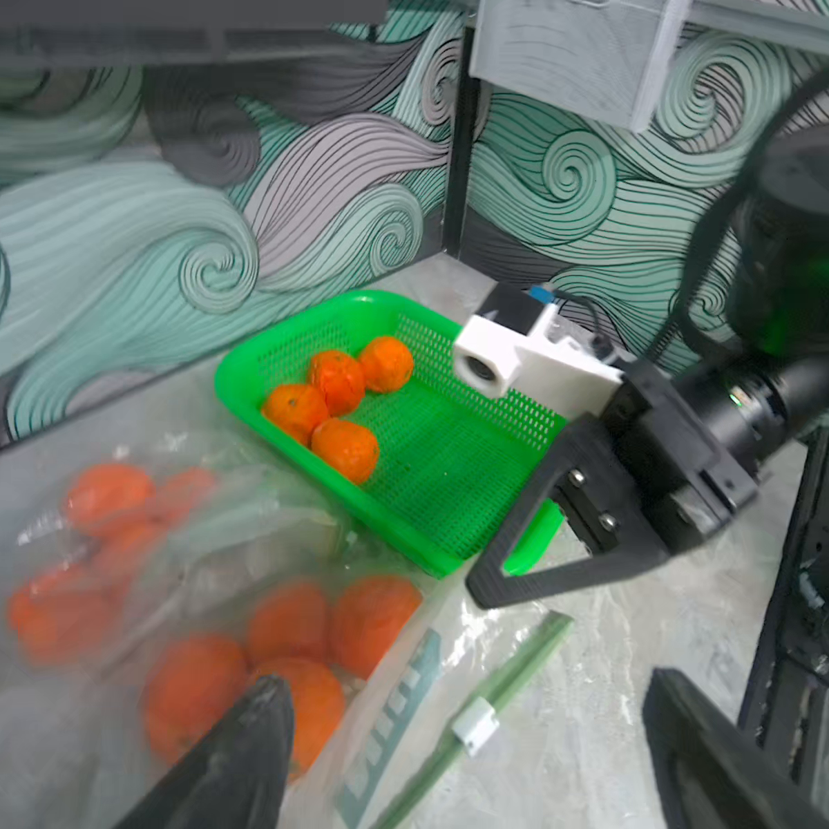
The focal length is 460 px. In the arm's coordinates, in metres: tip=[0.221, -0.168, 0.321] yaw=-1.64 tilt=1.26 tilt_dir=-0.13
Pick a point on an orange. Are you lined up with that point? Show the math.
Orange: pixel (377, 602)
Where the gripper would land if lowered straight down: (419, 788)
Error right in the picture: about -0.029 m
Error up in the picture: about 0.138 m
Picture right, in the arm's axes = (cos(yaw), sin(yaw)) = (cos(-1.64), sin(-1.64)) = (-0.069, -0.998)
Picture up, in the arm's axes = (-sin(yaw), cos(yaw)) = (0.998, -0.069)
Move = error right * picture right + error up * picture up = -0.029 * (-0.069, -0.998) + 0.138 * (0.998, -0.069) = (0.140, 0.019) m
Target = tip + move = (0.221, -0.168) + (0.140, 0.019) = (0.361, -0.149) m
Distance to move = sqrt(0.140^2 + 0.019^2) = 0.141 m
Lined up (within 0.02 m)? 0.141 >= 0.02, so no
